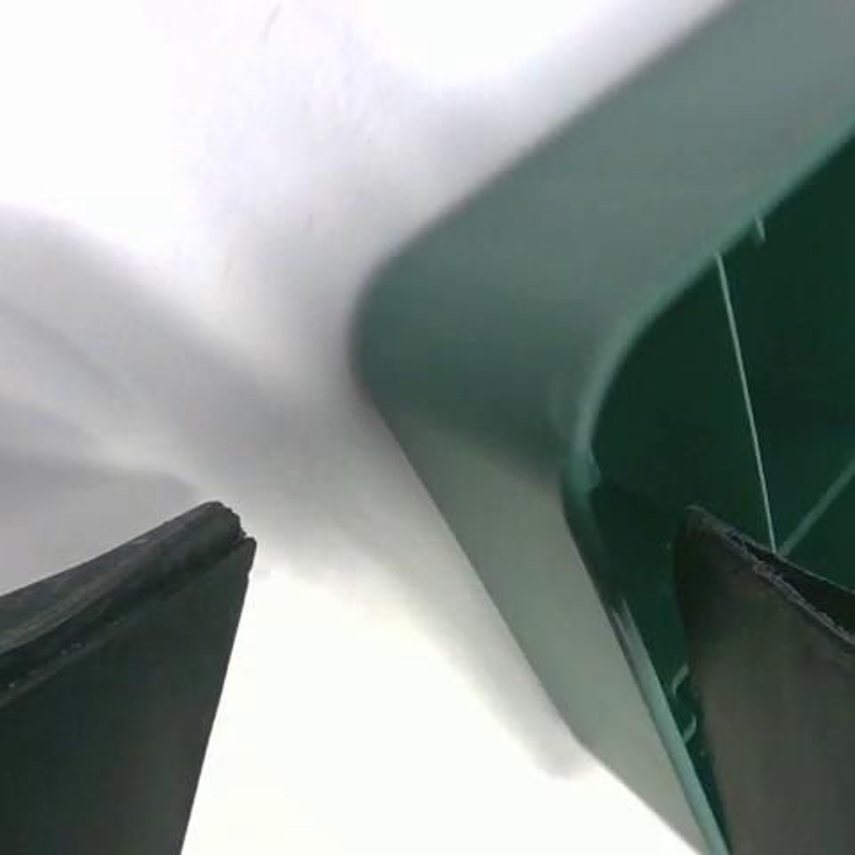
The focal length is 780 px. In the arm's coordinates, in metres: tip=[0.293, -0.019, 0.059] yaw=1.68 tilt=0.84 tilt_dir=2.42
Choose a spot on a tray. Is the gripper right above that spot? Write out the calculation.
Tray: at (642, 250)
Where the gripper would land: (327, 445)
Error right in the image ≈ 0.027 m
Error up in the image ≈ 0.050 m
Image right, in the arm's axes = (cos(yaw), sin(yaw)) = (cos(1.68), sin(1.68)) = (-0.109, 0.994)
Image up, in the arm's axes = (-sin(yaw), cos(yaw)) = (-0.994, -0.109)
Move = error right · image right + error up · image up = 0.027 · (-0.109, 0.994) + 0.050 · (-0.994, -0.109) = (-0.053, 0.021) m
New position = tip + move = (0.293, -0.019) + (-0.053, 0.021) = (0.240, 0.002) m
Length of the move = √((-0.053)² + 0.021²) = 0.057 m
Lined up (within 0.02 m)? 0.057 ≥ 0.02, so no
